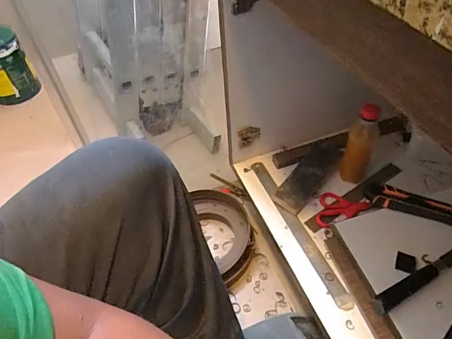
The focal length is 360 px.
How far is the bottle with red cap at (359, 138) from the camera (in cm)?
66.9
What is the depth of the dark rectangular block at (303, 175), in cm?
71.0
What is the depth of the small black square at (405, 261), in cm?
56.1
